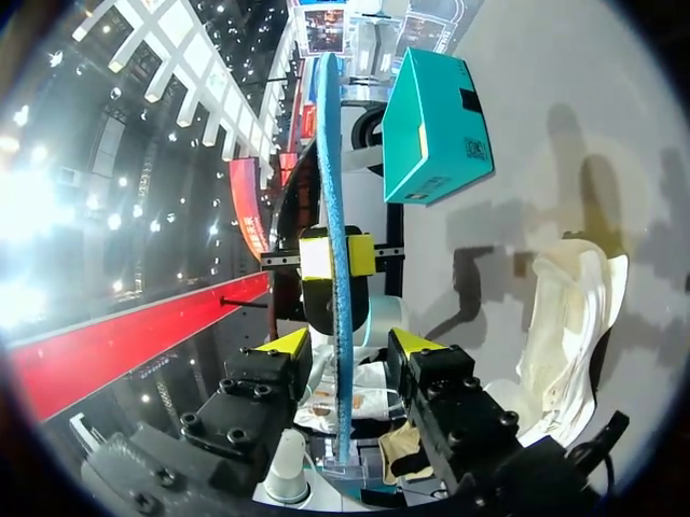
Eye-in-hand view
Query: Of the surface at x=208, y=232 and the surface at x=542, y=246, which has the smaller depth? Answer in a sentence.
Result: Of the surface at x=208, y=232 and the surface at x=542, y=246, the camera is closer to the surface at x=542, y=246.
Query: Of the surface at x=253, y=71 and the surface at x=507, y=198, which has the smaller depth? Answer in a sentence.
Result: Of the surface at x=253, y=71 and the surface at x=507, y=198, the camera is closer to the surface at x=507, y=198.
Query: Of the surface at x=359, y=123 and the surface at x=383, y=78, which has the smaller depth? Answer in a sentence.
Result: Of the surface at x=359, y=123 and the surface at x=383, y=78, the camera is closer to the surface at x=359, y=123.
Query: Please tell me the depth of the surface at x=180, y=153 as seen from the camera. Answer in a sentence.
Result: The camera sees the surface at x=180, y=153 at a depth of 4.24 m.
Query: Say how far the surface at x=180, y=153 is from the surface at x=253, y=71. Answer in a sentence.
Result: As the crow flies, the surface at x=180, y=153 to the surface at x=253, y=71 is 4.05 m.
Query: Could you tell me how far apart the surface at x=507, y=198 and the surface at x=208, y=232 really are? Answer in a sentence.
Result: The distance separating the surface at x=507, y=198 and the surface at x=208, y=232 is roughly 6.71 m.
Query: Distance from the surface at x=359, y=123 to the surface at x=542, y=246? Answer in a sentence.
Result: The estimated distance from the surface at x=359, y=123 to the surface at x=542, y=246 is 2.85 m.
